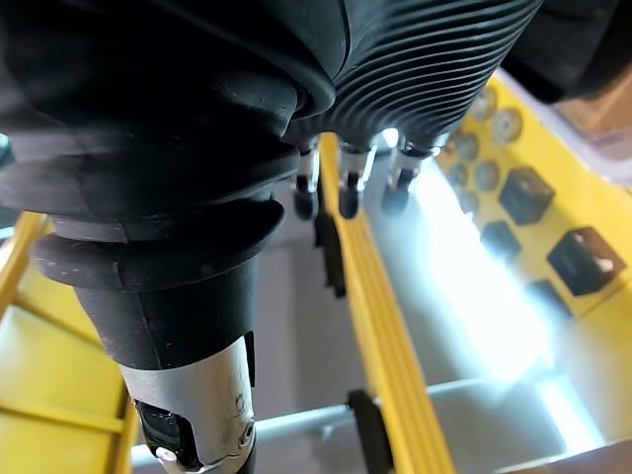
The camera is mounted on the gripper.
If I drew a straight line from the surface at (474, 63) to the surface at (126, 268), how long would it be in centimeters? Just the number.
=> 9.5
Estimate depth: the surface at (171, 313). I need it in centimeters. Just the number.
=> 6.0
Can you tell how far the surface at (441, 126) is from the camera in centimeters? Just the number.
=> 10.8
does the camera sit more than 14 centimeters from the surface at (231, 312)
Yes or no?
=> No.
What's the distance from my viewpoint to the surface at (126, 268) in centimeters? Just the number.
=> 5.1
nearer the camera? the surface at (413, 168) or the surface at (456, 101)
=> surface at (456, 101)
